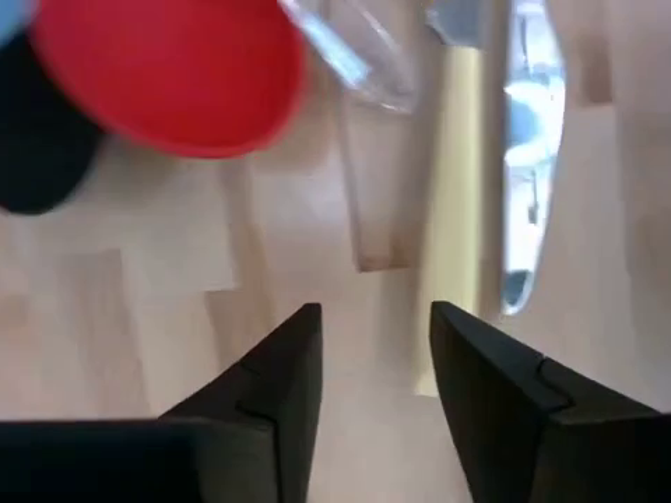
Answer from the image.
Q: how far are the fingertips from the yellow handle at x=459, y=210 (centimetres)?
~6cm
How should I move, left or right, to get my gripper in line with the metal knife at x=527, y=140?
right
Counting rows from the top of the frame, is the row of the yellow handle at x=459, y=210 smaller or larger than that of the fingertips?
smaller
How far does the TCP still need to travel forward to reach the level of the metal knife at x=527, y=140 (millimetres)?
~50mm
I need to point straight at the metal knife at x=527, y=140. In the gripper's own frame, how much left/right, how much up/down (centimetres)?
5cm to the right and 4cm up
